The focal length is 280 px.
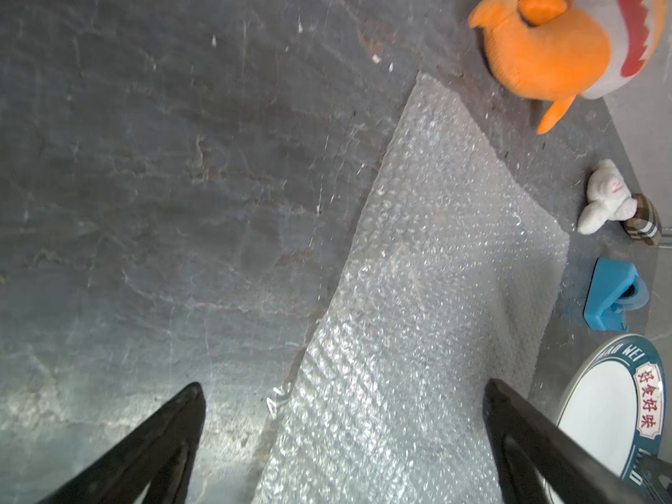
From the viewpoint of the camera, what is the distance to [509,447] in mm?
81

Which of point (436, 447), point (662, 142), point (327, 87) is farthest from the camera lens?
point (662, 142)

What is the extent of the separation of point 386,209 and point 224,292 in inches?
4.83

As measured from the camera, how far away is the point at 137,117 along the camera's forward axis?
0.436 feet

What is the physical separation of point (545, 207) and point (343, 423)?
0.33 m

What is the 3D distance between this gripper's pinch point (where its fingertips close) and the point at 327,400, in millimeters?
106

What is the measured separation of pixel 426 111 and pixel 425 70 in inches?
1.20

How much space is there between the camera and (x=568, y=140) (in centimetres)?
36.1

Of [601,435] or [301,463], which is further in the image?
[601,435]

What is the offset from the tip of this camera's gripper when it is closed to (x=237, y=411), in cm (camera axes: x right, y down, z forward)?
(-5.8, 3.7, 6.8)

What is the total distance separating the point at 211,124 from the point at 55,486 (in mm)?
167

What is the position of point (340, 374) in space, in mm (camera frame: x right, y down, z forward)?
(3, 78, 197)

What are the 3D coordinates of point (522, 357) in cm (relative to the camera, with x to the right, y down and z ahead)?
(21.7, 11.4, 32.4)

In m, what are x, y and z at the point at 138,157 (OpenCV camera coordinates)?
(-0.092, -0.042, 0.134)

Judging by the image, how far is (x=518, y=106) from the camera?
0.964 feet

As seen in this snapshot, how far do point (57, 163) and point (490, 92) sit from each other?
32.5cm

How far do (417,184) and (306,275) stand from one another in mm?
115

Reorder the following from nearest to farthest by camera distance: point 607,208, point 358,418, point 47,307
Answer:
1. point 47,307
2. point 358,418
3. point 607,208

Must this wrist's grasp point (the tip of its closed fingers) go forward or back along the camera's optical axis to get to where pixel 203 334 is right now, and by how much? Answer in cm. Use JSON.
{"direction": "forward", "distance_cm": 5.6}

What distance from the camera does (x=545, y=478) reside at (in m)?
0.07

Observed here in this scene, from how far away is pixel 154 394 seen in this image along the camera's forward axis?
14.3cm

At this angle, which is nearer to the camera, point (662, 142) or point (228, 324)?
point (228, 324)

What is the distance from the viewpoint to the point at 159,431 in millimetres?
77

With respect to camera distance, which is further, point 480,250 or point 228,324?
point 480,250

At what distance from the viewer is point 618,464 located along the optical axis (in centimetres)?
28.2

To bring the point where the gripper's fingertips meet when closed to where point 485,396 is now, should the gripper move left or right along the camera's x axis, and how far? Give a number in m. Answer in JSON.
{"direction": "right", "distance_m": 0.048}

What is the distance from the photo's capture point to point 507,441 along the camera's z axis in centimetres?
8.2
